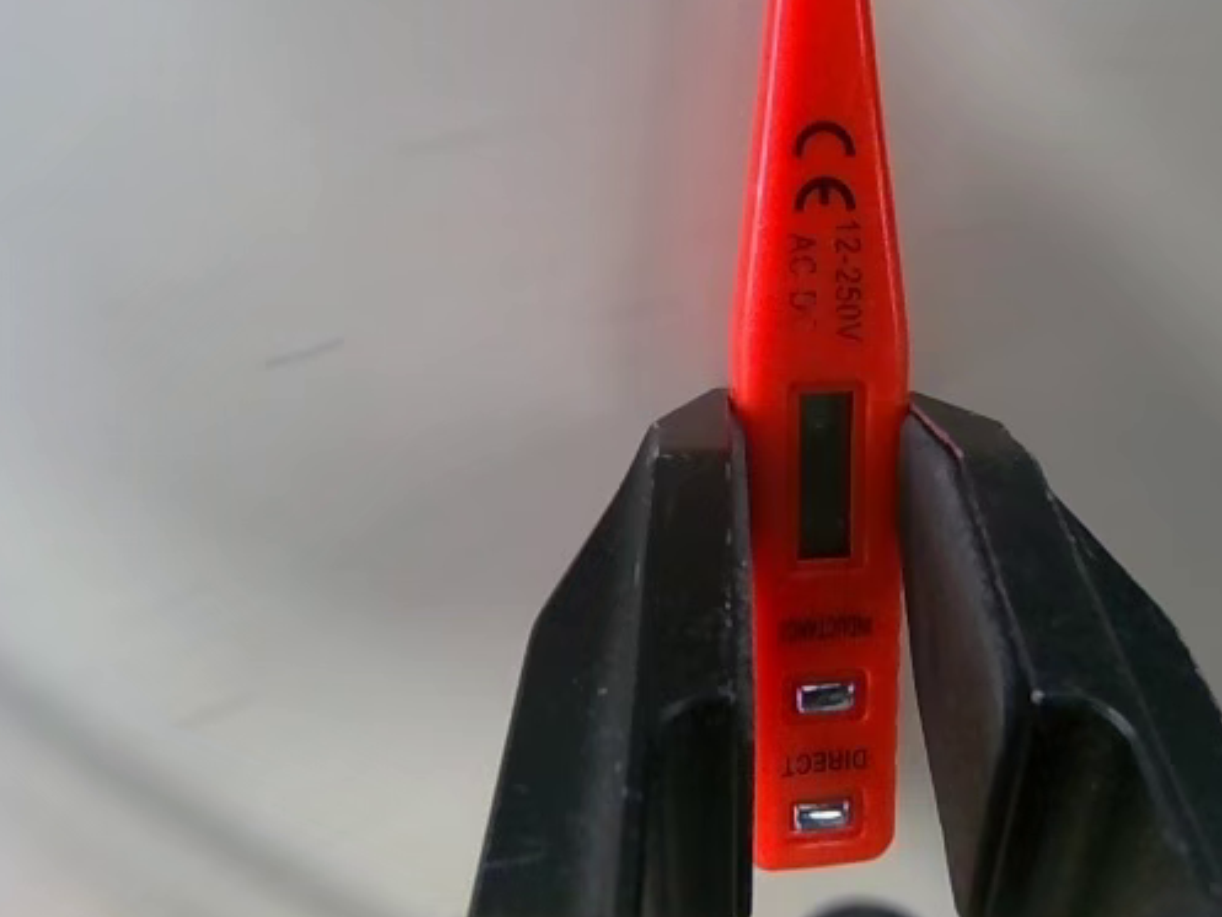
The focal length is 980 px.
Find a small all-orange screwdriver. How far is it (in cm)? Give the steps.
Location: (817, 274)
Opposite edges: (731, 338), (906, 338)
Size in the image = 906 - 731 = 175 px
True size: about 1.6 cm
Depth = focal length * true size / size in the image = 980 * 1.6 / 175 = 9.0 cm
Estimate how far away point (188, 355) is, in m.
0.098
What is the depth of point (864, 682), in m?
0.097
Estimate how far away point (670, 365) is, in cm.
10.3
